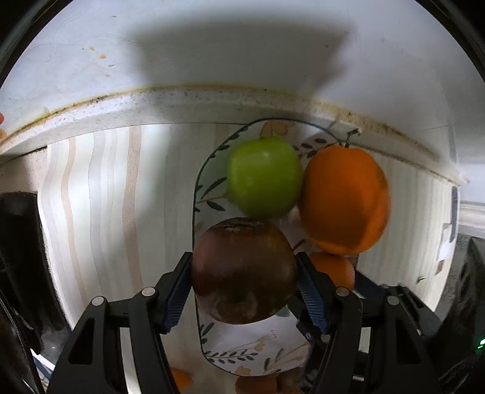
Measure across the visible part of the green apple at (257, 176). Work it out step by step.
True size: about 4.8 cm
Edge pixels: (226, 176), (302, 178)
Size in pixels = sqrt((302 - 226)^2 + (178 - 176)^2) = 76 px
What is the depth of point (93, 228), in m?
0.14
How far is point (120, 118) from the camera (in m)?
0.12
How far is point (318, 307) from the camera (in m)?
0.07
